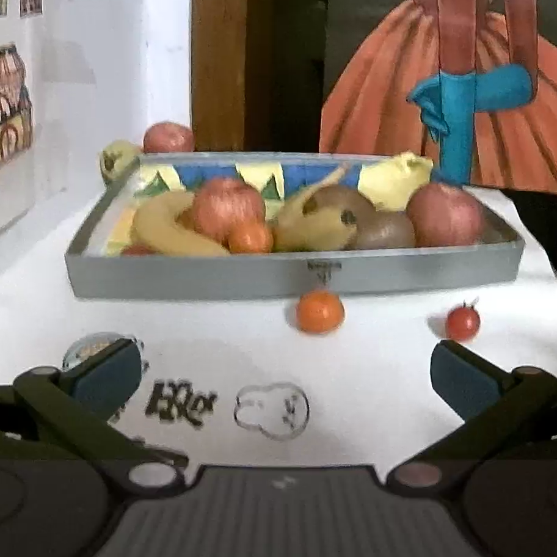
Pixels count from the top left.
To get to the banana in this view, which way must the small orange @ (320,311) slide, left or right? Left
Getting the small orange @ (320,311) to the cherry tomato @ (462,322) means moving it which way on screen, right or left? Right
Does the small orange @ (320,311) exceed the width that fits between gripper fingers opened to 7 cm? No
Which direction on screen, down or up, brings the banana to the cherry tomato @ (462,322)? Down
